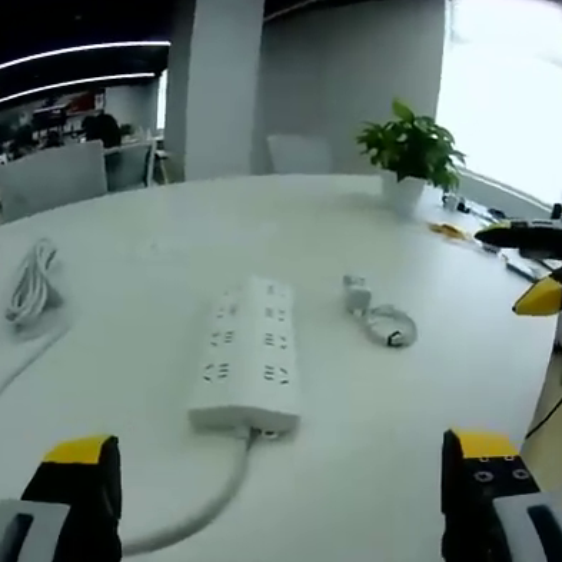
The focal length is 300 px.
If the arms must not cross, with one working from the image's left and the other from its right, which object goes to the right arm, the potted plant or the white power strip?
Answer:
the potted plant
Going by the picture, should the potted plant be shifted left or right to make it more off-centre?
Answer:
right
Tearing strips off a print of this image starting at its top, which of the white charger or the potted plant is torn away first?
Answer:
the potted plant
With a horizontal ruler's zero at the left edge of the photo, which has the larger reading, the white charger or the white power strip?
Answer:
the white charger
